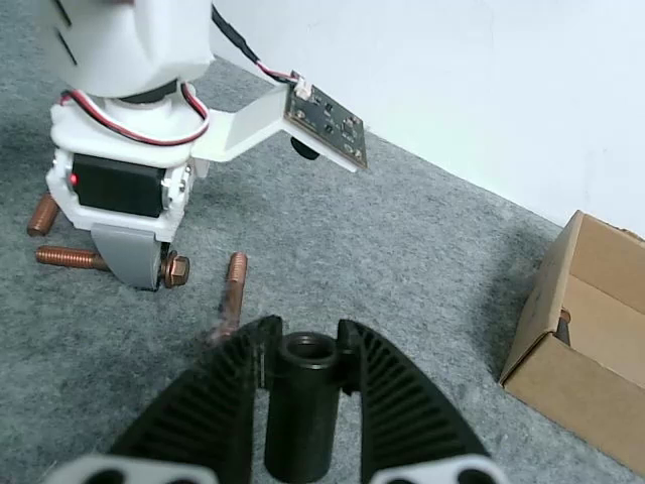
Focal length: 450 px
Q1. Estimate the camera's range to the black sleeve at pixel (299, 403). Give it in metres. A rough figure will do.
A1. 0.11 m

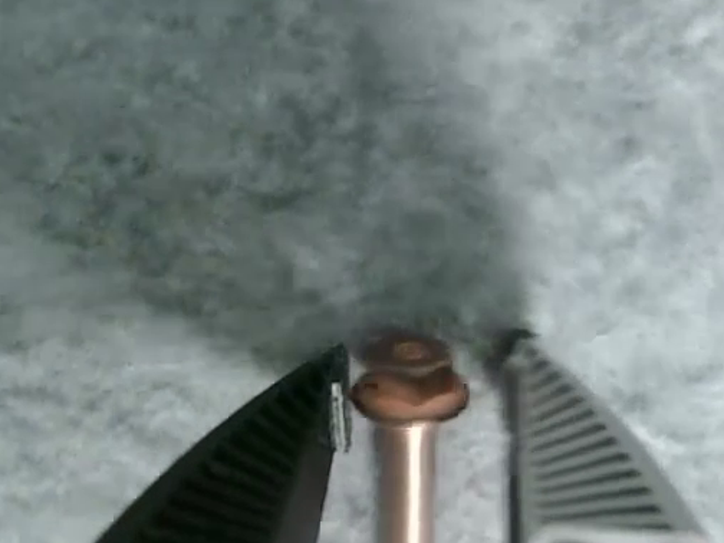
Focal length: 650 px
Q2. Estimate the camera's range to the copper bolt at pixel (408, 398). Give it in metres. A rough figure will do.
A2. 0.10 m

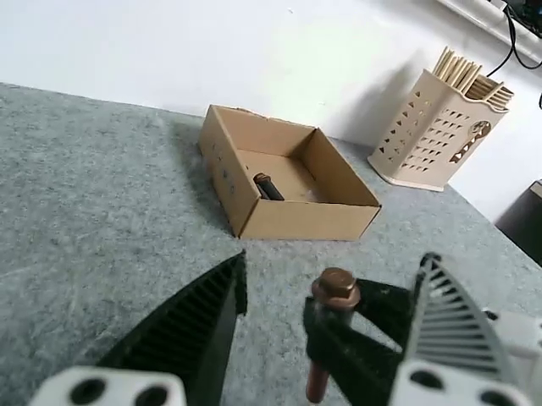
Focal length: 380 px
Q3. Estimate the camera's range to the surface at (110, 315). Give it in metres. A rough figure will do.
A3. 0.24 m

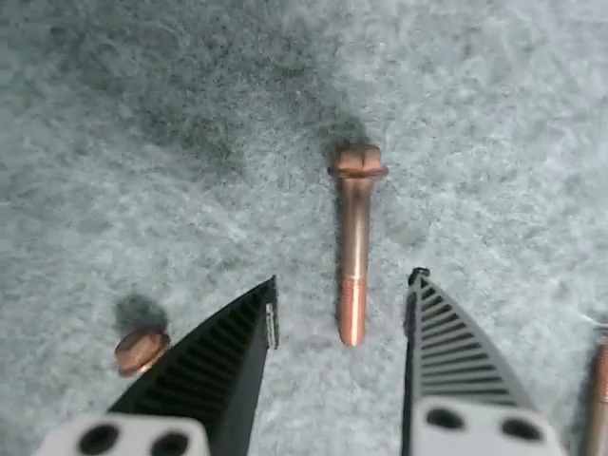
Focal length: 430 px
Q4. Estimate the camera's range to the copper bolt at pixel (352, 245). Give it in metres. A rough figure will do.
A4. 0.15 m

